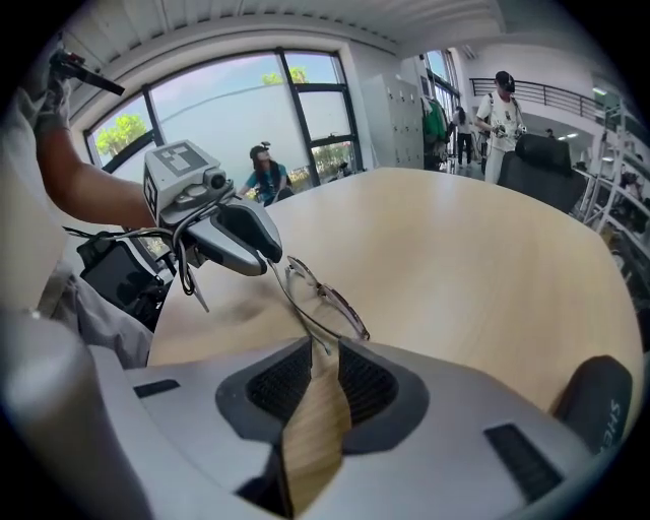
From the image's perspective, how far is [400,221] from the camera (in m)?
0.271

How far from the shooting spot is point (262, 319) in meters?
0.174

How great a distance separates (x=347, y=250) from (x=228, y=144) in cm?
218.7

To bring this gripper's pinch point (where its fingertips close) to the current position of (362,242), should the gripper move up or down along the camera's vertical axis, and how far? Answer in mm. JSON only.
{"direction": "up", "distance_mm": 90}

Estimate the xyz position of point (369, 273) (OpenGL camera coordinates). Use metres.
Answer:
(0.056, -0.012, -0.192)

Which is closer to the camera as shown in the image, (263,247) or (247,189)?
(263,247)

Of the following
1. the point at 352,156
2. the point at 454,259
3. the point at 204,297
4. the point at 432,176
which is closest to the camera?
the point at 454,259

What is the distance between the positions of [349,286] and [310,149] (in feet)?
7.738

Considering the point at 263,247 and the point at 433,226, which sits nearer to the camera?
the point at 263,247

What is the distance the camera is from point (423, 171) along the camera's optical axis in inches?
21.91

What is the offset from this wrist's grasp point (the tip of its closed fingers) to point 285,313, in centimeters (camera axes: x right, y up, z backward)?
(-3.9, -0.5, -6.9)

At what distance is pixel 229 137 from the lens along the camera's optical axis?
4.459 ft

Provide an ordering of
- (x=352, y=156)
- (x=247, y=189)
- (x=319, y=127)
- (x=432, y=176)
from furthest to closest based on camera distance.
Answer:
(x=352, y=156) → (x=319, y=127) → (x=247, y=189) → (x=432, y=176)

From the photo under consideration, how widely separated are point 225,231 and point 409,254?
23.1 centimetres

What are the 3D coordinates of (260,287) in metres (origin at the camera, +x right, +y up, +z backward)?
(-0.095, -0.035, -0.219)

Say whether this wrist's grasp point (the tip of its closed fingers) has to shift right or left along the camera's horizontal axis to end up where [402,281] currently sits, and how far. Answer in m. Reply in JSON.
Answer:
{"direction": "right", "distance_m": 0.098}

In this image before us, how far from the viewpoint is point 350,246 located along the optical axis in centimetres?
24.7

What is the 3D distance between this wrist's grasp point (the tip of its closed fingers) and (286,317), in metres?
0.074

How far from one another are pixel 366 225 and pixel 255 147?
168.4 centimetres

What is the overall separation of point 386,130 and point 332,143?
80.2cm

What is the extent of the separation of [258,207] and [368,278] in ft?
0.559

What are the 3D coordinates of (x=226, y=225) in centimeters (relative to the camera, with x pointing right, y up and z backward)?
(-12.8, 5.1, -18.0)

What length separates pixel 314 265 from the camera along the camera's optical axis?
22.9 centimetres

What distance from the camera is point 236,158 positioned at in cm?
152.8

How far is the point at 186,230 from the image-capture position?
12.5 cm

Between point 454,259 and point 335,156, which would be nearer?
point 454,259

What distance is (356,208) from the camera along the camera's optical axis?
35.7 centimetres
